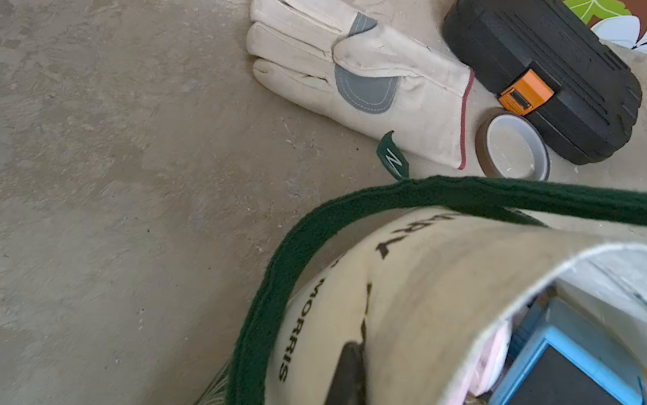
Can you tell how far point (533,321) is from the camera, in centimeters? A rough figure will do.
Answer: 20 centimeters.
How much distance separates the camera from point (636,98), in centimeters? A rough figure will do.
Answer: 42 centimeters.
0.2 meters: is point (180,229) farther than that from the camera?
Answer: Yes.
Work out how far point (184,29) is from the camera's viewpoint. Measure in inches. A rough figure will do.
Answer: 14 inches.
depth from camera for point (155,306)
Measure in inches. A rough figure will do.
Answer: 11 inches.
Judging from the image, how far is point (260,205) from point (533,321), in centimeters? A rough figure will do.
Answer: 21 centimeters.
